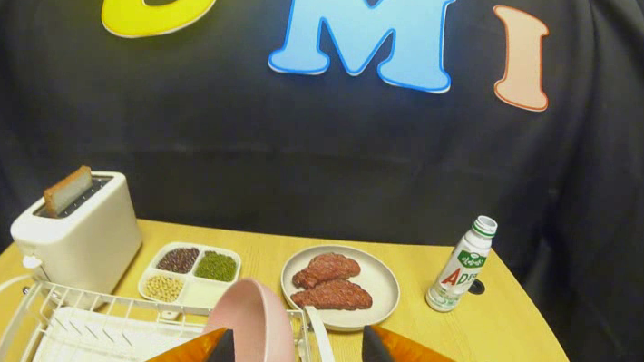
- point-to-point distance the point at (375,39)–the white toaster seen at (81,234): 62 cm.
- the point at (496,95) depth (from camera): 56 cm.
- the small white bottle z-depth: 41 cm.
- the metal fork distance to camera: Not in this picture.
